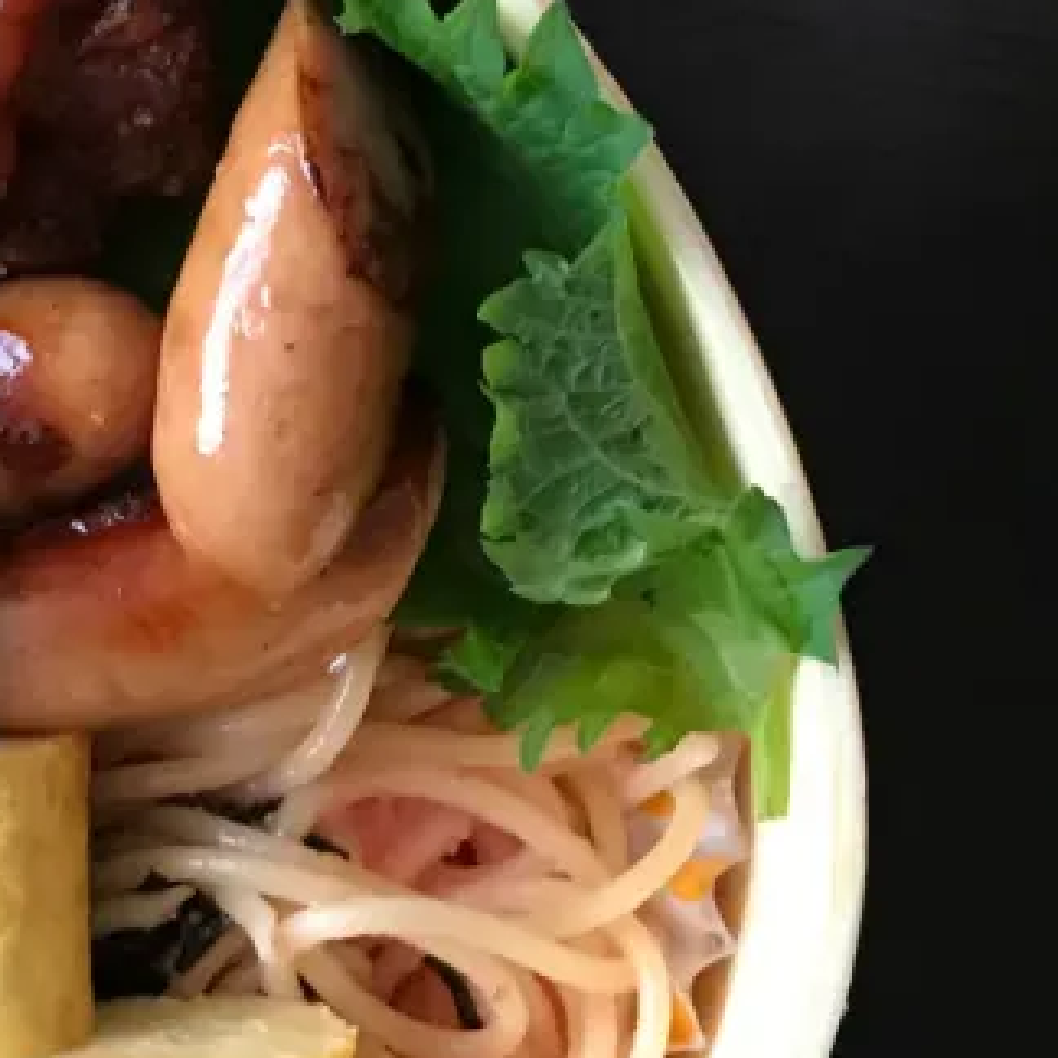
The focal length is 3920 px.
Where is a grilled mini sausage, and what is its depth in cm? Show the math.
Position in the image: (292, 318)
Edges: (253, 586), (324, 11)
Size in the image = sqrt((324 - 253)^2 + (586 - 11)^2) = 579 px
Physical size: about 4.5 cm
Depth = focal length * physical size / size in the image = 3920 * 4.5 / 579 = 30.5 cm
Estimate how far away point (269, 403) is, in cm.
30.0
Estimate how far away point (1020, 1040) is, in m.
0.360
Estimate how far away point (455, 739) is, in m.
0.329
